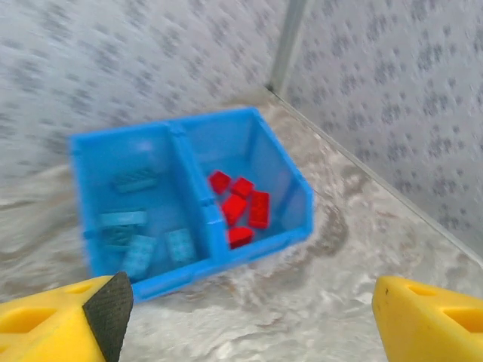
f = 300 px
[request] Does moving the red lego located at <259, 218> a short way to the left in the image take it farther from the light blue lego located at <178, 240>? Return JSON.
[reply] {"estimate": "no"}
[request] Suppose a check flags an error unless the light blue lego located at <178, 240> sits right of the gripper from the camera's view. Would the check pass? Return JSON.
[reply] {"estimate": "no"}
